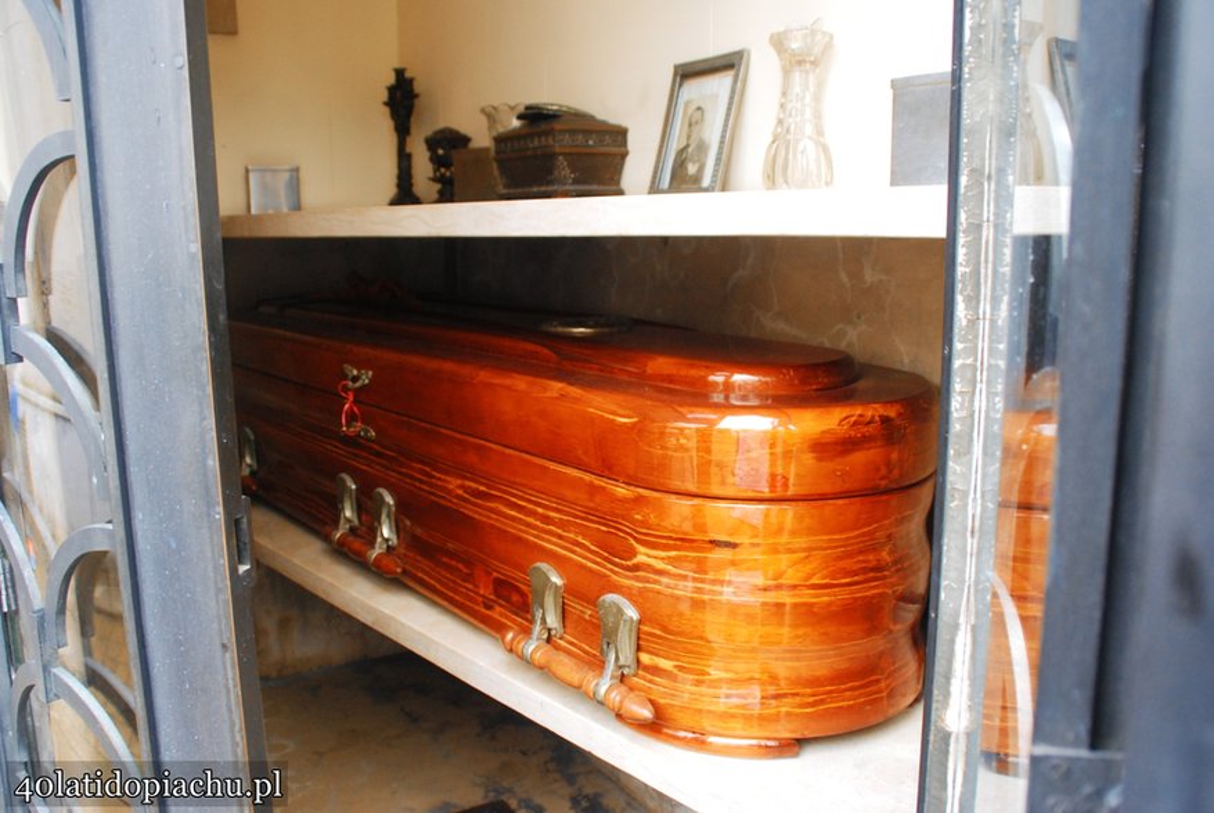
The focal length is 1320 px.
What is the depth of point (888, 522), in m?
1.760
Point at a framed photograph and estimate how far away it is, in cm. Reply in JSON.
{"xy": [699, 125], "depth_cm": 238.0}
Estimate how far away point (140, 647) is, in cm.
158.3
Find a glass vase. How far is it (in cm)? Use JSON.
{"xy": [799, 114], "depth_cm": 211.8}
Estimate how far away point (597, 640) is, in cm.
188.1
